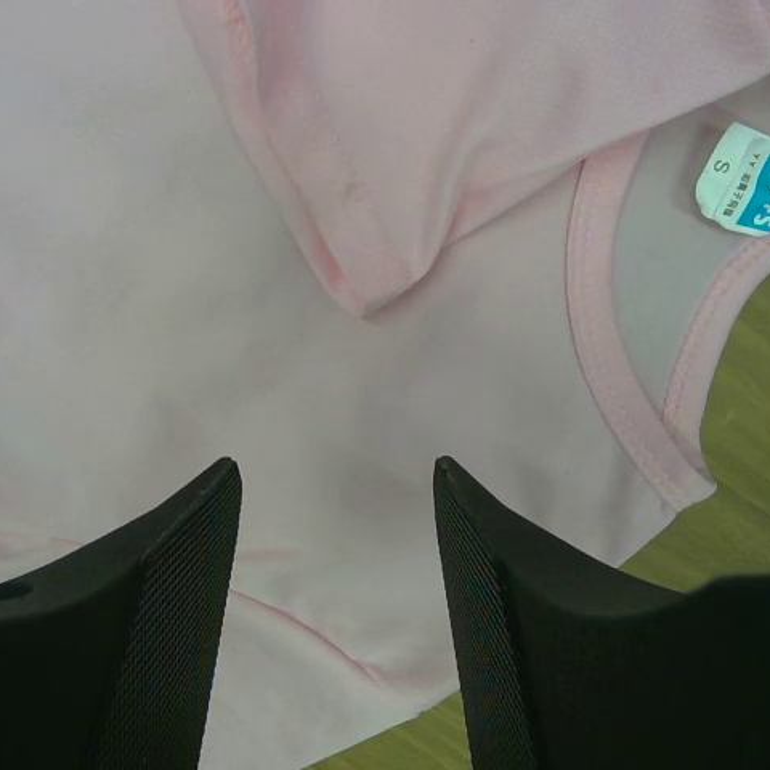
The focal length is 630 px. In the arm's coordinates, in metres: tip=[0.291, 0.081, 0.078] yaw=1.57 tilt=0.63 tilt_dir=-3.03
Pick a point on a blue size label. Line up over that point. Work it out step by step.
Blue size label: at (761, 183)
Where the gripper would land: (356, 399)
Offset right in the picture: about 0.116 m
Offset up in the picture: about 0.067 m
Picture right, in the arm's axes = (cos(yaw), sin(yaw)) = (cos(1.57), sin(1.57)) = (0.001, 1.000)
Picture up, in the arm's axes = (-sin(yaw), cos(yaw)) = (-1.000, 0.001)
Move = offset right * picture right + offset up * picture up = 0.116 * (0.001, 1.000) + 0.067 * (-1.000, 0.001) = (-0.067, 0.116) m
Target = tip + move = (0.291, 0.081) + (-0.067, 0.116) = (0.224, 0.197) m
Length of the move = sqrt((-0.067)^2 + 0.116^2) = 0.134 m
Lined up to begin with (within 0.02 m)? 0.134 >= 0.02, so no
